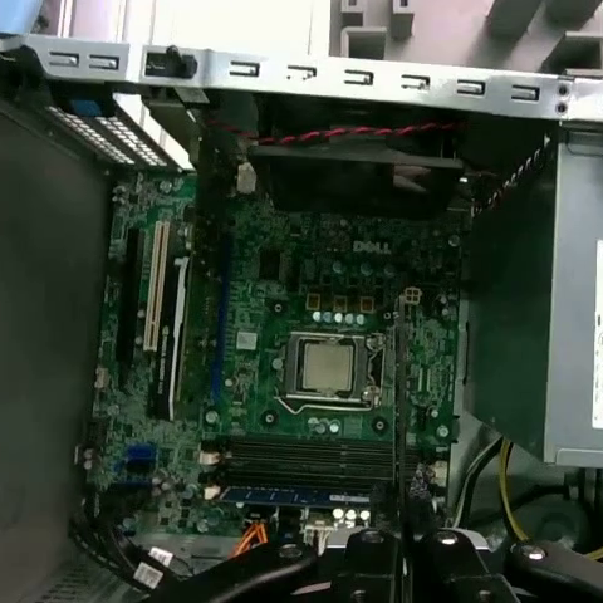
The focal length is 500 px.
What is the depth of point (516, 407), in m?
0.240
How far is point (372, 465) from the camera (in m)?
0.335
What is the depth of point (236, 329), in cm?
34.2
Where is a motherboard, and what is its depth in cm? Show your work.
Position in the image: (246, 376)
Opposite edges: (99, 346), (456, 376)
Apparent span = sqrt((456 - 99)**2 + (376 - 346)**2) = 358 px
Actual span ~ 24.4 cm
Distance = focal length * actual span / apparent span = 500 * 24.4 / 358 = 34.1 cm
